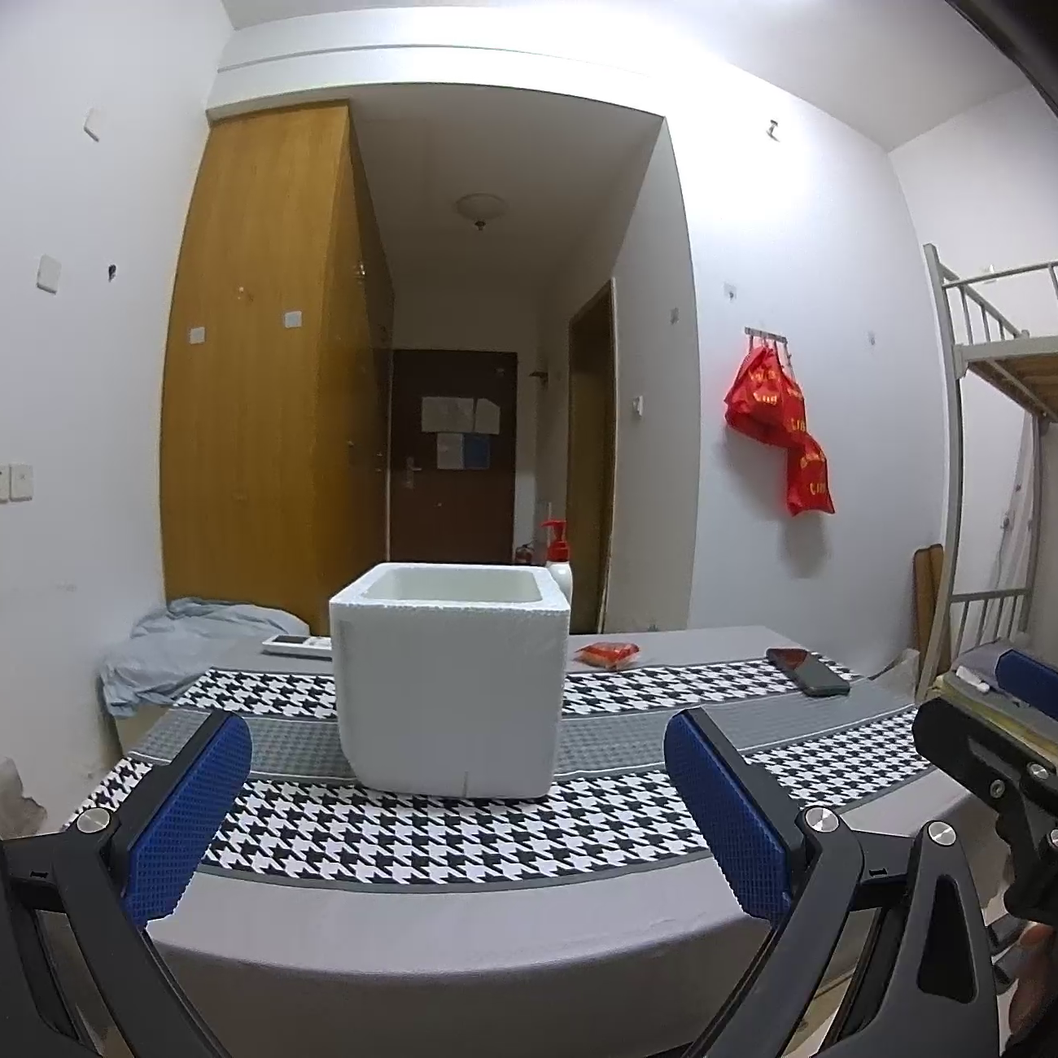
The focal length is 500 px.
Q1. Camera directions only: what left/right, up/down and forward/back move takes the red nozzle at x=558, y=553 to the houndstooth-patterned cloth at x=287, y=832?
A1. 25.7 cm left, 21.5 cm down, 31.4 cm back

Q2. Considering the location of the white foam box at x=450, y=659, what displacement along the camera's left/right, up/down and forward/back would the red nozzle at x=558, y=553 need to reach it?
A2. 13.6 cm left, 8.4 cm down, 28.0 cm back

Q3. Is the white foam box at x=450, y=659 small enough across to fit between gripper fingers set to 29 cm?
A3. Yes

